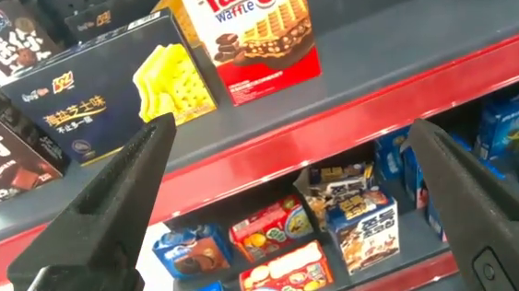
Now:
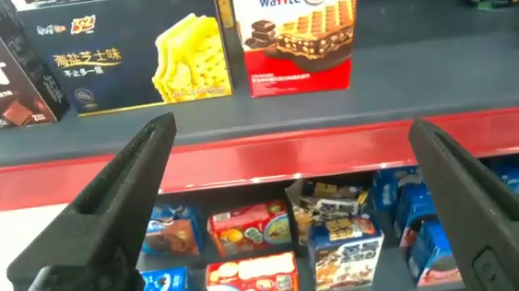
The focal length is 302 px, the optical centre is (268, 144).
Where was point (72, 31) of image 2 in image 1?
[54, 91]
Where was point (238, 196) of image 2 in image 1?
[251, 203]
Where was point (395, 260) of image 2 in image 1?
[415, 221]
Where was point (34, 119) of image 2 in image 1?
[41, 179]
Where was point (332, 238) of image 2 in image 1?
[348, 217]
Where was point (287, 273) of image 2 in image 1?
[315, 261]
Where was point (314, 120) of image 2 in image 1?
[297, 111]
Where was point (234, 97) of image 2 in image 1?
[219, 110]
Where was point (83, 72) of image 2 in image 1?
[74, 125]
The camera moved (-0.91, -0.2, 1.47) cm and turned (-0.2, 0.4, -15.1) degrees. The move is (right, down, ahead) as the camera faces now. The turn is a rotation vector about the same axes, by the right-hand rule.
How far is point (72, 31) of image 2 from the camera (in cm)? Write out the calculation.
Match in image 1: (54, 91)
Lens distortion: small
Without the rotation = (54, 91) rotated by (0.2, -0.4, 15.1) degrees = (72, 35)
Disparity in y = 35 - 31 = 4 px, too small to triangulate
Depth by eye ≈ 25.5 cm
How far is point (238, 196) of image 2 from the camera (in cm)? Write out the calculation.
Match in image 1: (251, 203)
Lens distortion: small
Without the rotation = (251, 203) rotated by (0.2, -0.4, 15.1) degrees = (234, 195)
Disparity in x = 234 - 238 = -4 px, too small to triangulate
Depth by eye ≈ 62.7 cm
